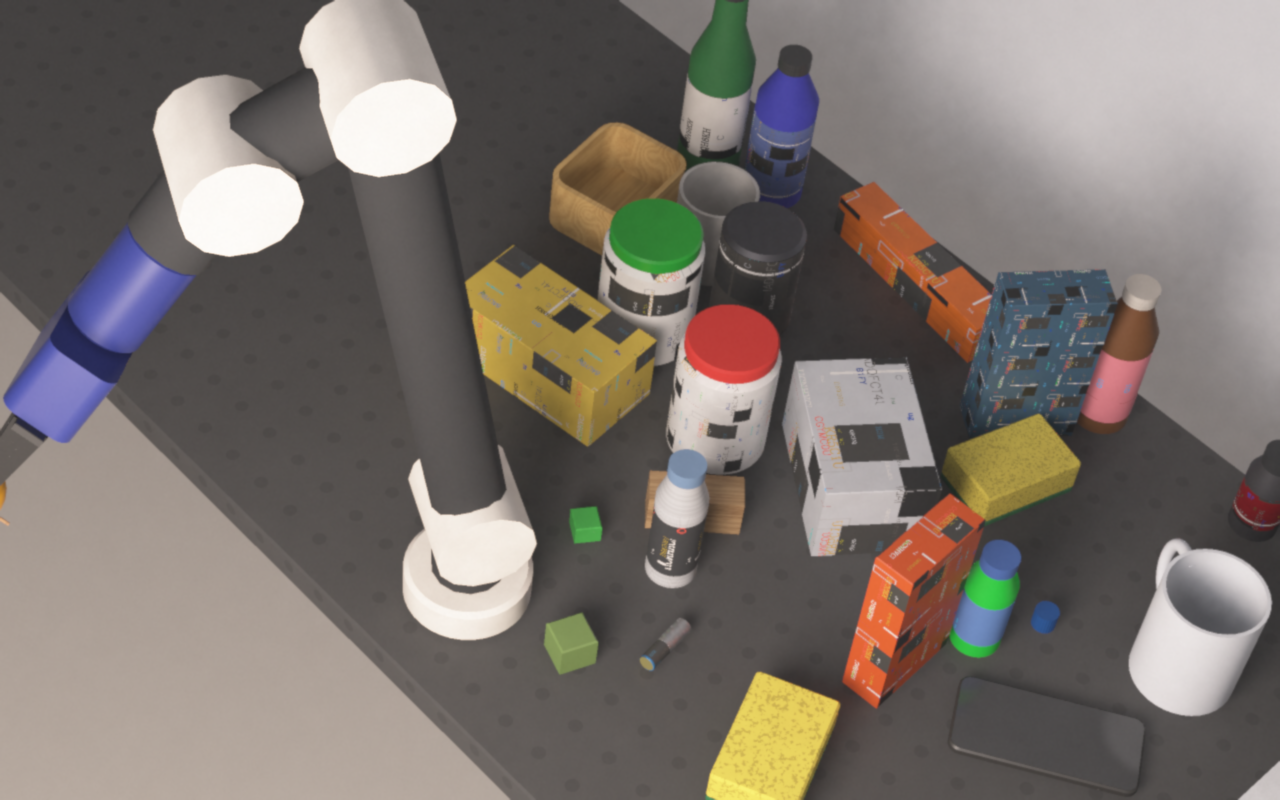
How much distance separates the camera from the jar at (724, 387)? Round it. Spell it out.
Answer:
one hundred ninety-six centimetres
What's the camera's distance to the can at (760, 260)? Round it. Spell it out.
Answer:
two hundred seven centimetres
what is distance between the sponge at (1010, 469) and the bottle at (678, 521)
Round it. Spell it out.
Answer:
thirty-one centimetres
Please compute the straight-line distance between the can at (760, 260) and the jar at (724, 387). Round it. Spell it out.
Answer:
sixteen centimetres
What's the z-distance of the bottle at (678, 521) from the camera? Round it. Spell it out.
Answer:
one hundred ninety centimetres
